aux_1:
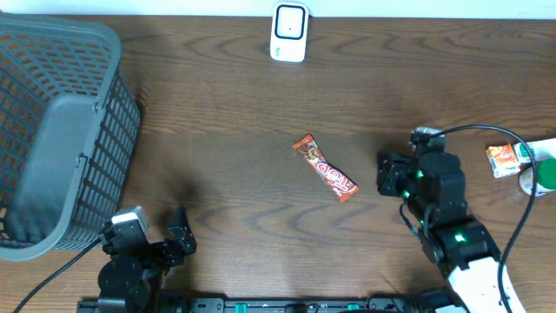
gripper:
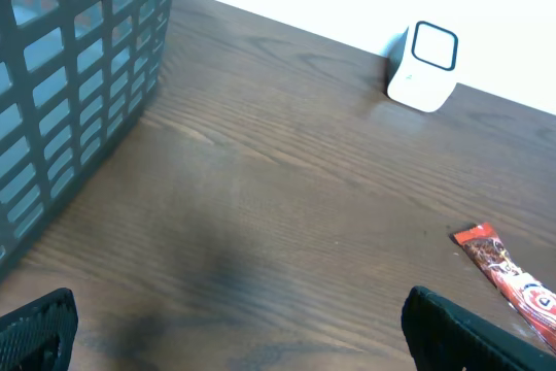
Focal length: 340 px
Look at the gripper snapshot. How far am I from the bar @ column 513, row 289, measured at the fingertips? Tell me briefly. 38.3 cm, roughly.
